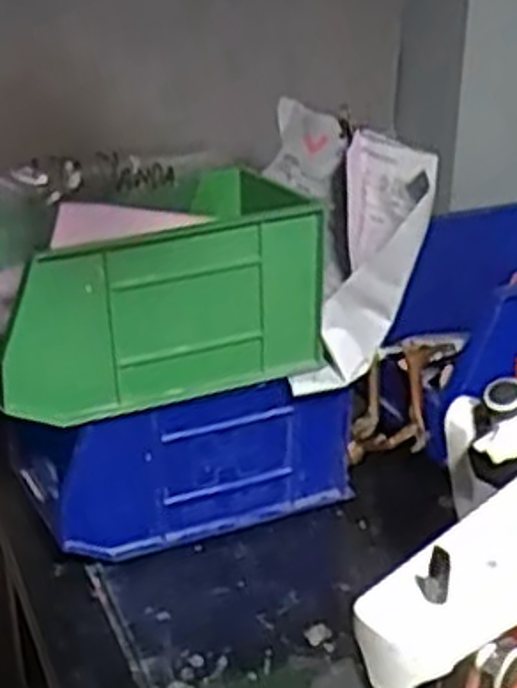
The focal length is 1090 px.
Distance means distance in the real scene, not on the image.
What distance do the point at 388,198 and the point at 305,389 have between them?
0.099 meters

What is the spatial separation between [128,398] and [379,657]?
253mm

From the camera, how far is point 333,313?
531mm

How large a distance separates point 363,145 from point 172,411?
15.6 centimetres

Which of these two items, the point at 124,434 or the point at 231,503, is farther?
the point at 231,503

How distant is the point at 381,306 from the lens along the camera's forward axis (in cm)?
52.1

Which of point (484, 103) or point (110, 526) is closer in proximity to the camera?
point (110, 526)

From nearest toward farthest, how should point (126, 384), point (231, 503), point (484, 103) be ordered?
point (126, 384) → point (231, 503) → point (484, 103)

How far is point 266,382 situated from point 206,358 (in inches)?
1.41

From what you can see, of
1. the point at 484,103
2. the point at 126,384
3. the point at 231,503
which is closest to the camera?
the point at 126,384

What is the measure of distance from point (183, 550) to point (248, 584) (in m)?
0.045

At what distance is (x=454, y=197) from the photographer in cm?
74.9

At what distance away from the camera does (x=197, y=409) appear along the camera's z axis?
53.2 centimetres

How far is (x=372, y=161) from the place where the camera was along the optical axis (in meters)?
0.536

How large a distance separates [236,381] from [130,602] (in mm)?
120

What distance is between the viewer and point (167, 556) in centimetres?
55.4

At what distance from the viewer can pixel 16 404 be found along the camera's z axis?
0.479m

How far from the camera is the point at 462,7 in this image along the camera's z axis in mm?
705

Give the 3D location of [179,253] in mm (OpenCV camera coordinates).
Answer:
(-36, -40, 495)

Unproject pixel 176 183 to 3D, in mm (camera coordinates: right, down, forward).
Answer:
(-42, -81, 557)

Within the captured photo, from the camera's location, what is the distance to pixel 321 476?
23.20 inches

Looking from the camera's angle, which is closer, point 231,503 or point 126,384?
point 126,384

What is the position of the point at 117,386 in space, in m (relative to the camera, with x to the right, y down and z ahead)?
(-0.066, 0.020, 0.505)
